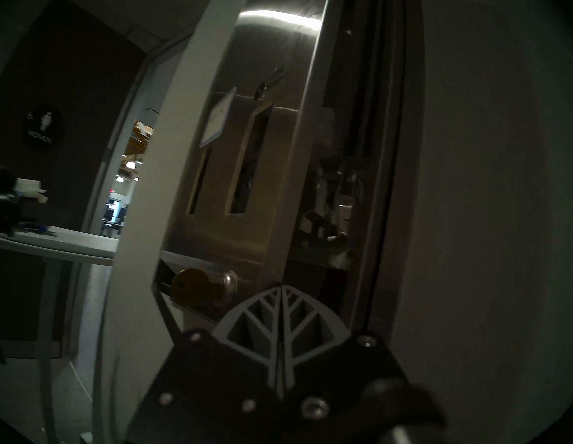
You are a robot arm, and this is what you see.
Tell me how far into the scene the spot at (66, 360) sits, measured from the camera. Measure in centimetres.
134.4 centimetres
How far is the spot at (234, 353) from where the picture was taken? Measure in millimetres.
70 millimetres
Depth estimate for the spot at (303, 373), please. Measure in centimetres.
6.1 centimetres
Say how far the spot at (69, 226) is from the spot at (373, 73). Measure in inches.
76.6 inches
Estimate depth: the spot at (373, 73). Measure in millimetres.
269 millimetres
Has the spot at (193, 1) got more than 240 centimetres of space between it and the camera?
no
